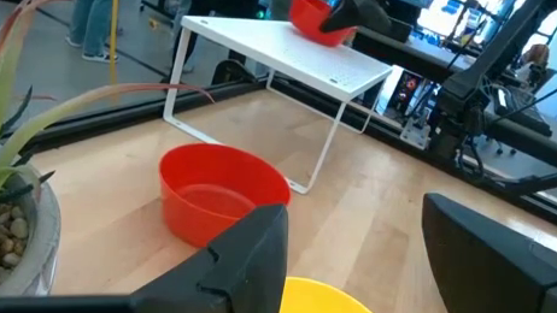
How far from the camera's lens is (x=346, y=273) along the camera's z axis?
0.36m

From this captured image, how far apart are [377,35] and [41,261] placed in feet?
3.42

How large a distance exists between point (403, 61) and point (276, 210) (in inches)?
42.04

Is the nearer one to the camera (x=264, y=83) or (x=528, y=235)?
(x=528, y=235)

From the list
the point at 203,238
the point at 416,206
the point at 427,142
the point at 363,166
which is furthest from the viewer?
the point at 427,142

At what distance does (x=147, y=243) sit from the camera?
323mm

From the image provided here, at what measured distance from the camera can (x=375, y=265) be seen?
0.39 m

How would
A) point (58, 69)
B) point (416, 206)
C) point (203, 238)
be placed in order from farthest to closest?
point (58, 69) → point (416, 206) → point (203, 238)

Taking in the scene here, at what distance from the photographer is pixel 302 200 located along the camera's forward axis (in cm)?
45.5

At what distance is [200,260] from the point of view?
2.84 inches

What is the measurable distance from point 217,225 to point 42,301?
0.28m

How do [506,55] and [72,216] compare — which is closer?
[72,216]

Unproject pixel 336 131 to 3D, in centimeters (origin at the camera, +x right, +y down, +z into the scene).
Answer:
(10.6, -4.4, 69.3)

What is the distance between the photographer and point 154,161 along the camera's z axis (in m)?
0.43

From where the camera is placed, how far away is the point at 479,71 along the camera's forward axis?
0.65m

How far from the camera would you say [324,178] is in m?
0.52

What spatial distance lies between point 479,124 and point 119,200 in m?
0.60

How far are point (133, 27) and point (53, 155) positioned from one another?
11.264ft

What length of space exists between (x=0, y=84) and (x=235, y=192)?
0.831 feet

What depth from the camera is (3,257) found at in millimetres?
203

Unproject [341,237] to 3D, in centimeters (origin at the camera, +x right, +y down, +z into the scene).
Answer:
(6.8, 8.6, 41.2)

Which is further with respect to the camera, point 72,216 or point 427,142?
point 427,142

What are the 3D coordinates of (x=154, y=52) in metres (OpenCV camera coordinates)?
(-0.932, -0.795, 3.032)
